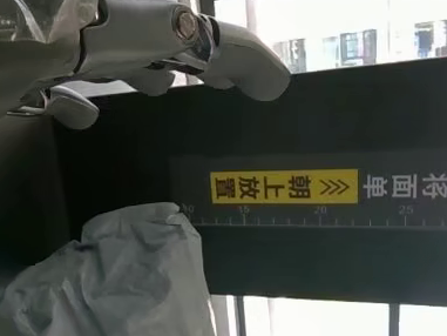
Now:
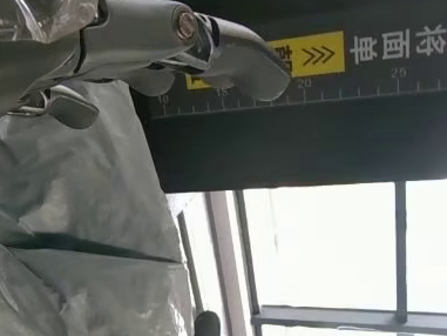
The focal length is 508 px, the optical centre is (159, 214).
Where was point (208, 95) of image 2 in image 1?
[231, 210]
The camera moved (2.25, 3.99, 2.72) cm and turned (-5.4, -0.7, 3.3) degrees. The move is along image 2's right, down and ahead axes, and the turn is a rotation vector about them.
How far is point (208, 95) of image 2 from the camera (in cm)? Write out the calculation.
Same point in image 1: (231, 210)
Lens distortion: small
With the camera's turn undone = (231, 210) rotated by (5.4, 0.7, -3.3) degrees = (236, 158)
Parallax in y = 158 - 95 = 63 px
Pixels from centre = 158 - 214 = -56 px
Depth = (focal length × move down - pixels from centre × move ahead) / parallax = (508 × 3.99 - (-56) × 2.72) / 63 = (2026.92 - (-152.32)) / 63 = 2179.24 / 63 = 34.6 cm
